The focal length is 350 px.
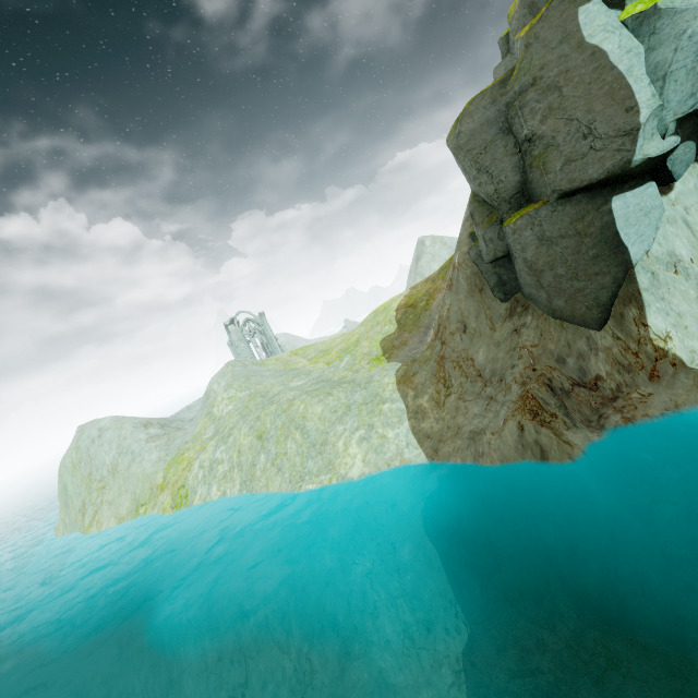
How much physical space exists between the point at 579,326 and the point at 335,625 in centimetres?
1549

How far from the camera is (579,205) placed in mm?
12688

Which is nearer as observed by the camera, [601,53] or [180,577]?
[601,53]

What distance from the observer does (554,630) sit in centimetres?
1123

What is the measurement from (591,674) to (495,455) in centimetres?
648

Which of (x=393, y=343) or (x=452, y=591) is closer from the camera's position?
(x=452, y=591)

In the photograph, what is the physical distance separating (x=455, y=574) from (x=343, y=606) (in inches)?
190

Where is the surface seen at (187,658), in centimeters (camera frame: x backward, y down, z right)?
(-1709, 1514, -793)

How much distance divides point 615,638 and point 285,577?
41.5ft

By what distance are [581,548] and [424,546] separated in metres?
5.49

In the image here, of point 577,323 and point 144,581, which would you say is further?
point 144,581

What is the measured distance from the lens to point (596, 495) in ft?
37.4

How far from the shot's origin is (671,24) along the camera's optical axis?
10.5 m

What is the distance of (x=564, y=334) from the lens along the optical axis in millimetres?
13969

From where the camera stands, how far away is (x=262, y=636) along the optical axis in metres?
16.2

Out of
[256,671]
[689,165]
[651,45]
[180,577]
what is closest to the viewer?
[651,45]

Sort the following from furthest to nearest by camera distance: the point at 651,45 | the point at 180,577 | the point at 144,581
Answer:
1. the point at 144,581
2. the point at 180,577
3. the point at 651,45

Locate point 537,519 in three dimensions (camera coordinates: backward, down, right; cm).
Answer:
(-1245, 609, 671)

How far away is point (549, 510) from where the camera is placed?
482 inches

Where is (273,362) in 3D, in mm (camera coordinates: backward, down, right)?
(-37688, 1472, -8185)

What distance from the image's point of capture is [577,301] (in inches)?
524

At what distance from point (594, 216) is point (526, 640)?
1478cm

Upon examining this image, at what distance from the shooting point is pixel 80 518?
3184cm
